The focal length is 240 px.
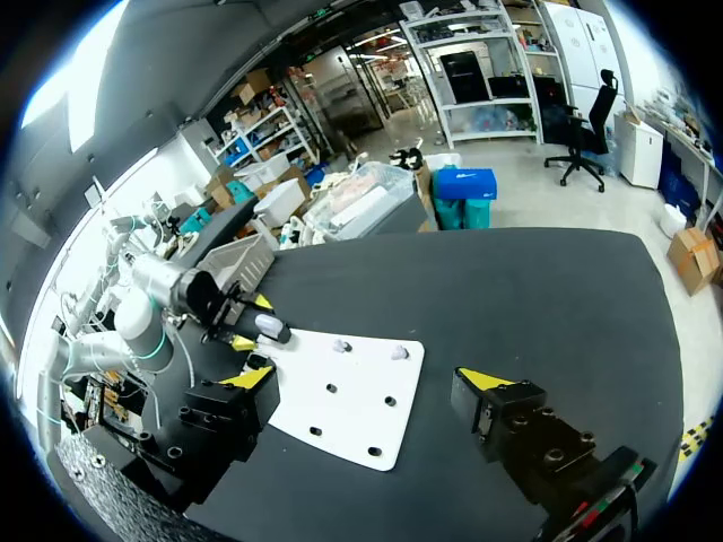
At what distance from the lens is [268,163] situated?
2456mm

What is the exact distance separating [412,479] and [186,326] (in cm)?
76.3

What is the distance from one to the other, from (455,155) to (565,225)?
90.6 cm

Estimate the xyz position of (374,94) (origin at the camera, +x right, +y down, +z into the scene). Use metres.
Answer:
(0.171, -4.079, 3.943)

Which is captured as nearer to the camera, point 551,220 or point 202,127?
point 551,220

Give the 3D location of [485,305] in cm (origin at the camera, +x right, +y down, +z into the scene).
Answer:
(15.3, 2.8, 28.0)

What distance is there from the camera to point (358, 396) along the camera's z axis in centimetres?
26.1

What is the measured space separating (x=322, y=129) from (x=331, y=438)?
3847 mm

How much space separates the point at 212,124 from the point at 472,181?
539.2 cm

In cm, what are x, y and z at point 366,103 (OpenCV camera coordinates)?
(0.1, -393.4, 411.5)

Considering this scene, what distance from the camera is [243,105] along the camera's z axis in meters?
2.87

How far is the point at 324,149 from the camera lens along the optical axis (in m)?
3.31

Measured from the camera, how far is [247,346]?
34.4 cm

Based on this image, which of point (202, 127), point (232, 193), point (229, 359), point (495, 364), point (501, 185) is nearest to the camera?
point (495, 364)

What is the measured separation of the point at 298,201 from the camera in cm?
183.0

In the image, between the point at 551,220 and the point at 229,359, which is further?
the point at 551,220

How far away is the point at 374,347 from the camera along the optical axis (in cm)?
29.9

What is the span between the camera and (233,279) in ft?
1.58

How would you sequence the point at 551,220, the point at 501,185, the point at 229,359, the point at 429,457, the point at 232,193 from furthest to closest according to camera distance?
1. the point at 232,193
2. the point at 501,185
3. the point at 551,220
4. the point at 229,359
5. the point at 429,457

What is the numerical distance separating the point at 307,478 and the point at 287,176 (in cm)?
302.1

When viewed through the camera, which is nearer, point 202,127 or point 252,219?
point 252,219

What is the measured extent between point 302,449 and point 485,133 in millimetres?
3202

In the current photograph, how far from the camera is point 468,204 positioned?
45.01 inches
